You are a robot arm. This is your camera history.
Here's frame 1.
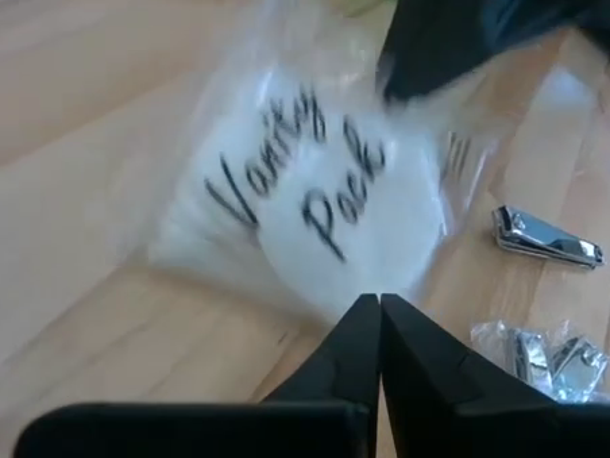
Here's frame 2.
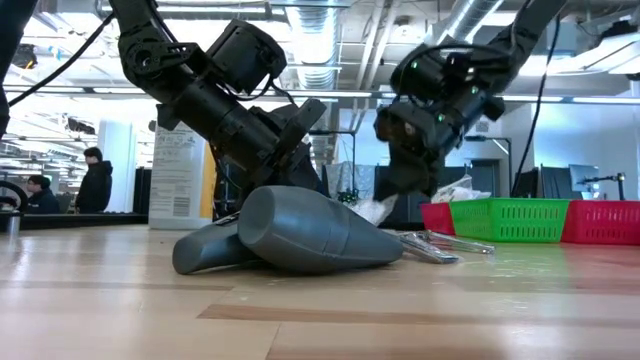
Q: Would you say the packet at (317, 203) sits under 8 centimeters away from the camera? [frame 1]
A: No
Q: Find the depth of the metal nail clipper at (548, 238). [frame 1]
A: 20.4 centimeters
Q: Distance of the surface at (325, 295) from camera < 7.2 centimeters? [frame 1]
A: No
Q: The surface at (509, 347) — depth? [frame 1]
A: 16.0 centimeters
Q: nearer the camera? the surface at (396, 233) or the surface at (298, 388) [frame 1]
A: The surface at (298, 388)
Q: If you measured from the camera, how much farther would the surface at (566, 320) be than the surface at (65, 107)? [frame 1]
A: 4.1 centimeters
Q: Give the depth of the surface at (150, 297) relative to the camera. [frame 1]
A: 13.2 centimeters
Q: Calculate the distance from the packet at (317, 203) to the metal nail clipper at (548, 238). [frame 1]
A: 12.0 centimeters
